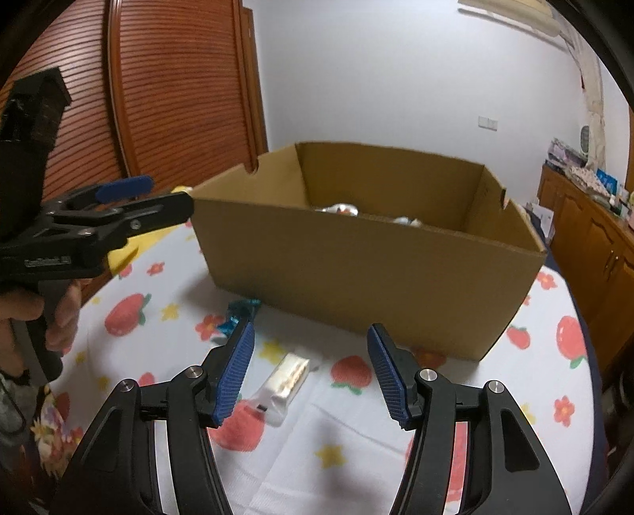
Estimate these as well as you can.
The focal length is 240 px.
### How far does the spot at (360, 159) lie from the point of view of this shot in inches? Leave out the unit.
13.3

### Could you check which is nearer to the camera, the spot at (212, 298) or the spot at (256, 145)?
spot at (212, 298)

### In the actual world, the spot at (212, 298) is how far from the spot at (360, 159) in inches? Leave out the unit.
11.1

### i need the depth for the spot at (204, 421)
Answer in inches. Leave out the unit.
2.4

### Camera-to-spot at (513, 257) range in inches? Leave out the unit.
4.2

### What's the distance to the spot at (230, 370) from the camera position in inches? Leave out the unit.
3.2

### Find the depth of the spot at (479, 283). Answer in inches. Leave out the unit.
5.1

